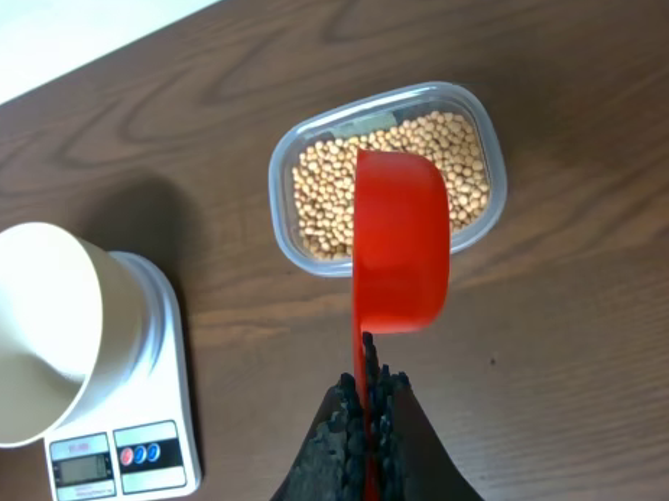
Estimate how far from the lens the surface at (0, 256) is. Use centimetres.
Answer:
39.5 cm
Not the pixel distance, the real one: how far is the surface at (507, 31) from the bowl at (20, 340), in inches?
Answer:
19.7 in
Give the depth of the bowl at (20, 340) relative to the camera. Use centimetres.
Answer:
43.0 cm
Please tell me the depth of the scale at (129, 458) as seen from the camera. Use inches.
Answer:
16.1 in
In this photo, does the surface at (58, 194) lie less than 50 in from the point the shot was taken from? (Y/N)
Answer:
Y
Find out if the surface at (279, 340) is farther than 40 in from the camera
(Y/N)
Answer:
N
